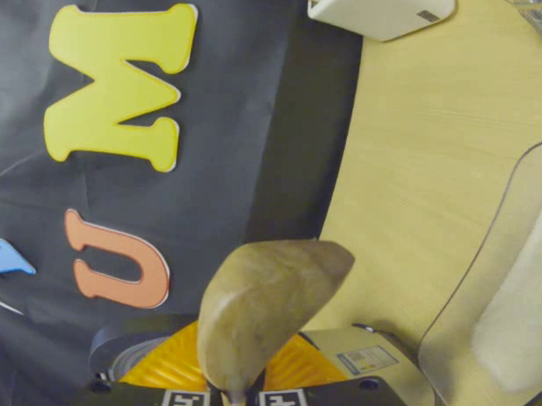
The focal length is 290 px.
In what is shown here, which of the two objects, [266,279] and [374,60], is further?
[374,60]

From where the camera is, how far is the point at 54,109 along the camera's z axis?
411 millimetres

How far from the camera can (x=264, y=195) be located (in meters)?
0.589

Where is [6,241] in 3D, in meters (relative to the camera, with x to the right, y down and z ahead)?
(-0.704, 0.115, 0.525)

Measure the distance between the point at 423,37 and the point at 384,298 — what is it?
1.567ft

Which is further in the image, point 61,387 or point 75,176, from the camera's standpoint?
point 61,387

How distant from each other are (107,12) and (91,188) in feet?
1.324

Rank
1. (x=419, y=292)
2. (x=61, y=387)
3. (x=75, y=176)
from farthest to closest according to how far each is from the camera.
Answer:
(x=61, y=387) → (x=75, y=176) → (x=419, y=292)

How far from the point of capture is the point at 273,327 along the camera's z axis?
80mm

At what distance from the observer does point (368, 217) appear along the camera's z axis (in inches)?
19.24

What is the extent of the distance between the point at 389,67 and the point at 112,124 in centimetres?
52.3

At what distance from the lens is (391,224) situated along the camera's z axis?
16.99 inches

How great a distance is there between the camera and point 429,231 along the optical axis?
0.354 m

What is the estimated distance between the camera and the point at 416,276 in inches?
14.06

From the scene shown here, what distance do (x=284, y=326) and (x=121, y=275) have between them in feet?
2.221

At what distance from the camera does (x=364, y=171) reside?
20.25 inches

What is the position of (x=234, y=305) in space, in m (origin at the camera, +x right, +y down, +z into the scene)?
(-0.010, 0.033, 0.076)

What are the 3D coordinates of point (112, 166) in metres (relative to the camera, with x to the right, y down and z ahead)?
(-0.307, -0.086, 0.500)

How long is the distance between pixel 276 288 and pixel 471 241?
0.318m

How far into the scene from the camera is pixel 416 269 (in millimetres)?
361

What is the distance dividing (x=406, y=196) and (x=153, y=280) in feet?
1.918

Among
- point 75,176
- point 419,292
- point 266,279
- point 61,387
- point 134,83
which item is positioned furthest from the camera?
point 61,387

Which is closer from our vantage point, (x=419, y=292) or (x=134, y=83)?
(x=419, y=292)
